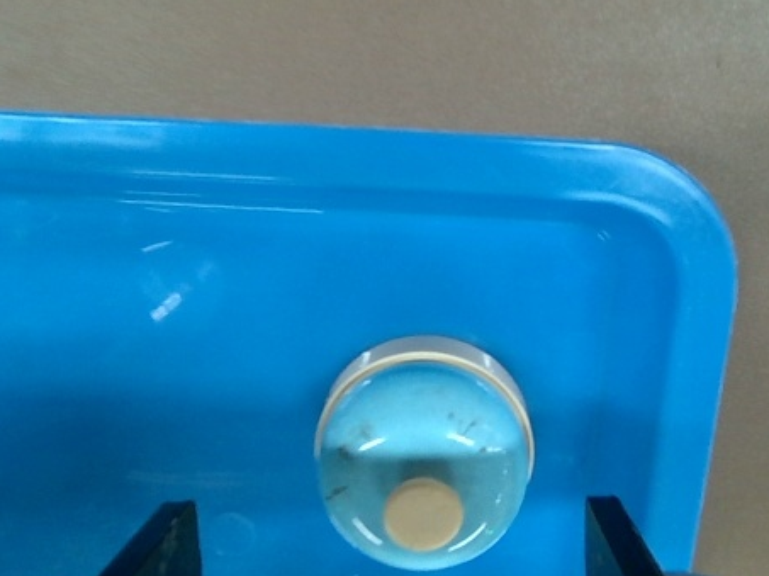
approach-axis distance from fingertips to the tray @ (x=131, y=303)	37 millimetres
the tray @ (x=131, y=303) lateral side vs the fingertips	left
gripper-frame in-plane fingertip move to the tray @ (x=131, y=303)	79 millimetres to the left and 46 millimetres up
